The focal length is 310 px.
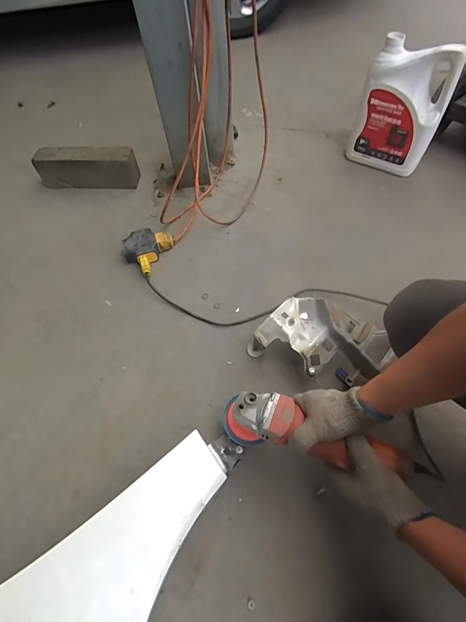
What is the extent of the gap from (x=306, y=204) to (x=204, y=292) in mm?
420

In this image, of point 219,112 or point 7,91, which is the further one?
point 7,91

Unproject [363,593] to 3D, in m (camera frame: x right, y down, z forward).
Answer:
(0.201, 0.434, 0.484)

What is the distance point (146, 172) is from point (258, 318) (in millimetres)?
639

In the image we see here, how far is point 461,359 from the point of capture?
0.35m

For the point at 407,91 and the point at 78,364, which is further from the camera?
the point at 407,91

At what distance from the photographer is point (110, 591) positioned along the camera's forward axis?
39.4 centimetres

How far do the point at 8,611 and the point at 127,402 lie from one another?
326 mm

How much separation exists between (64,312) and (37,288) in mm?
119

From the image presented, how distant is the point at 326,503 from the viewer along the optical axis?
0.54 meters

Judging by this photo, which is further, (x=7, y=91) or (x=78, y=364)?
(x=7, y=91)

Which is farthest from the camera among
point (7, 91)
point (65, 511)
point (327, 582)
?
point (7, 91)

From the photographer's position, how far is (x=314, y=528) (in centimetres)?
52.8

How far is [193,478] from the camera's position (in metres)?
0.48

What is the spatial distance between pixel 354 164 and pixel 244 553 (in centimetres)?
103.8

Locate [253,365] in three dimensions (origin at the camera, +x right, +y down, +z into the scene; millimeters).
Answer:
(44, 116, 666)

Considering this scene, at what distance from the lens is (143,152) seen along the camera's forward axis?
1.08 m

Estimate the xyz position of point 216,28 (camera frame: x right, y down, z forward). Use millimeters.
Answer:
(-37, -639, 710)

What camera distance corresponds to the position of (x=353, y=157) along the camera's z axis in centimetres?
98.0

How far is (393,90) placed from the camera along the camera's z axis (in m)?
0.80

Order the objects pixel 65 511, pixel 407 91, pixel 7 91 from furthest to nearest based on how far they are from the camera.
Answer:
1. pixel 7 91
2. pixel 407 91
3. pixel 65 511

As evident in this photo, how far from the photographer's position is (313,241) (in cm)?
86.2

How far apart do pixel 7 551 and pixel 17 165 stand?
1183 mm
